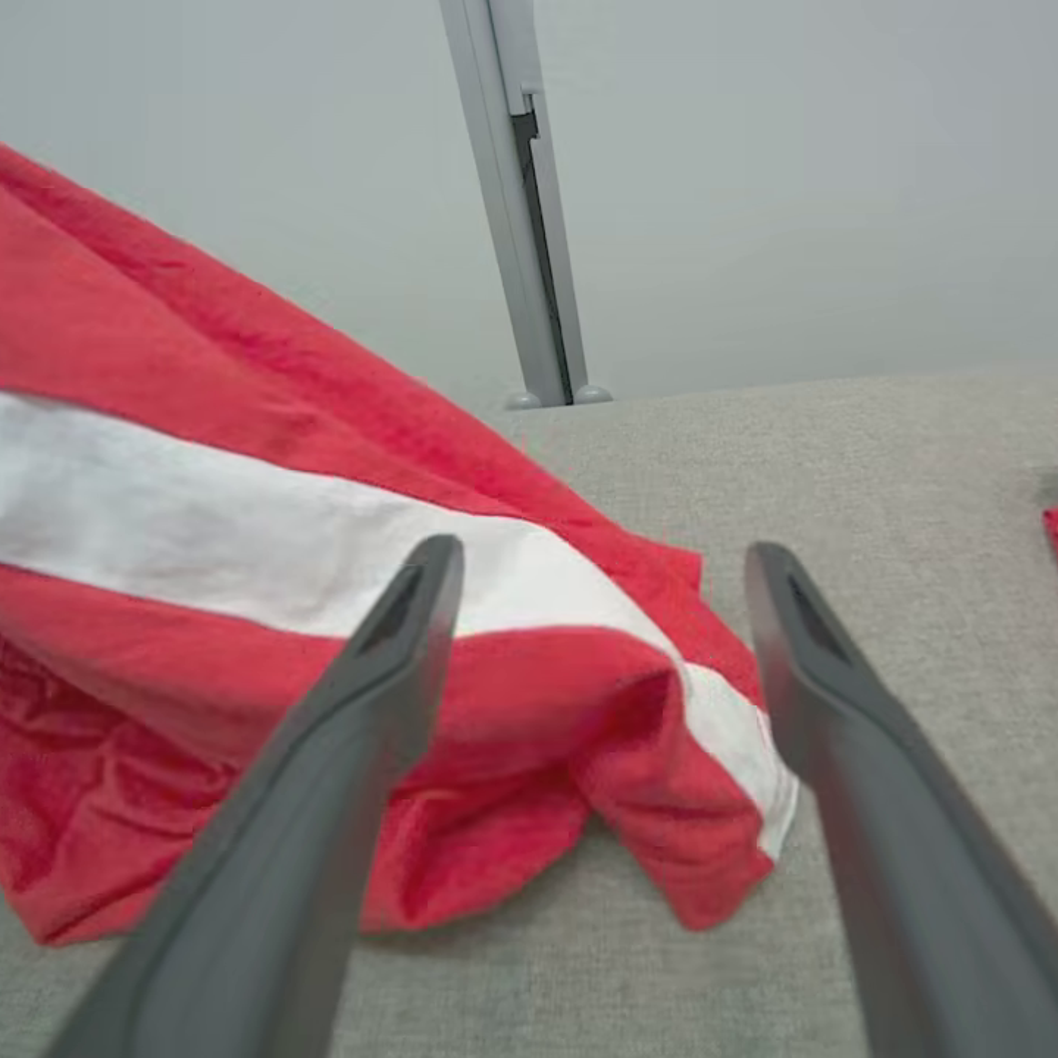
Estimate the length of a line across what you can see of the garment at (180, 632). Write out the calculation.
Physical size: about 17.6 cm
Edge pixels: (14, 910), (354, 343)
Size in the image = sqrt((354 - 14)^2 + (910 - 343)^2) = 661 px
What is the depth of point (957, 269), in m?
0.60
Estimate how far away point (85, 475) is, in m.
0.16
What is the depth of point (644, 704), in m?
0.17
